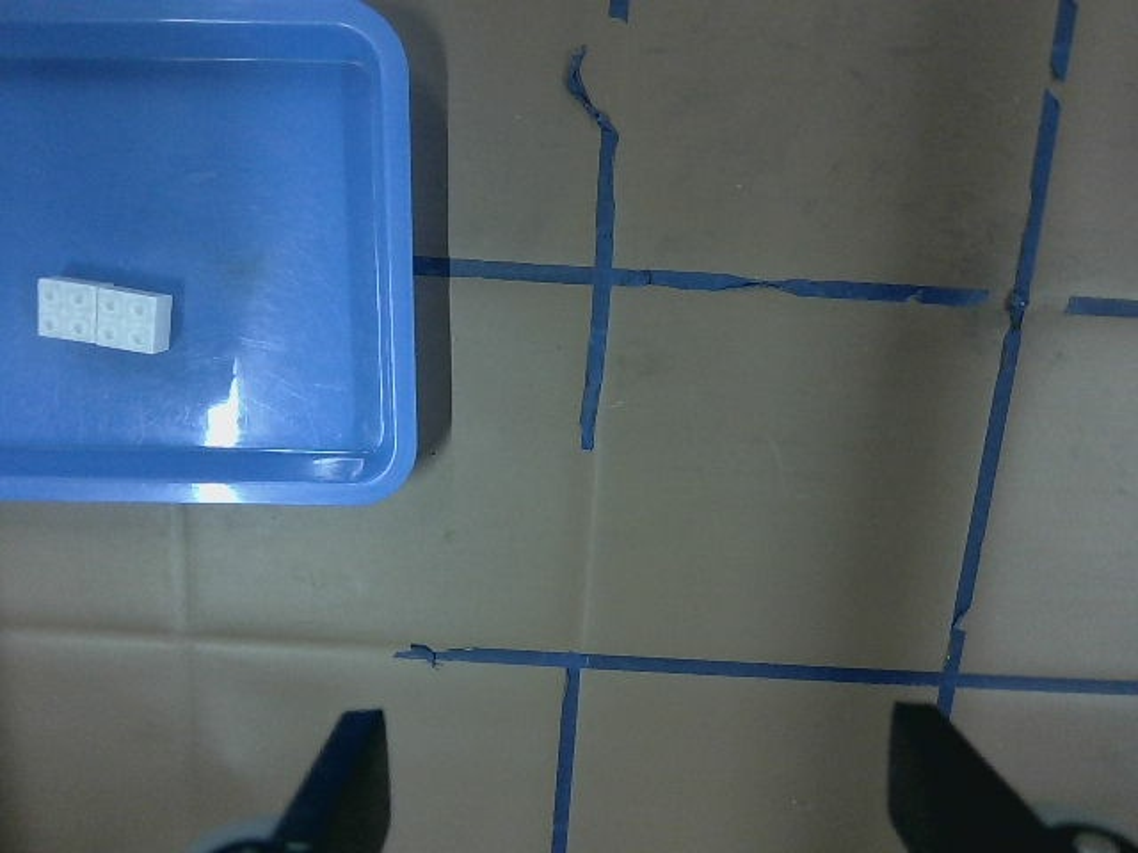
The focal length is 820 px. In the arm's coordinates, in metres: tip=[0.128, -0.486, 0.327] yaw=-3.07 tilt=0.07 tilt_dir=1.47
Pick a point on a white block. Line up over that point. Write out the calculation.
White block: pixel (68, 306)
Spot straight below the gripper: (601, 432)
Gap right in the picture: about -0.293 m
Gap up in the picture: about 0.080 m
Picture right, in the arm's axes = (cos(yaw), sin(yaw)) = (cos(-3.07), sin(-3.07)) = (-0.997, -0.072)
Picture up, in the arm's axes = (-sin(yaw), cos(yaw)) = (0.072, -0.997)
Move = gap right * picture right + gap up * picture up = -0.293 * (-0.997, -0.072) + 0.080 * (0.072, -0.997) = (0.298, -0.059) m
Goal = tip + move = (0.128, -0.486) + (0.298, -0.059) = (0.426, -0.545) m
Length of the move = sqrt(0.298^2 + (-0.059)^2) = 0.304 m
Lined up before moving (within 0.02 m)? 0.304 >= 0.02, so no
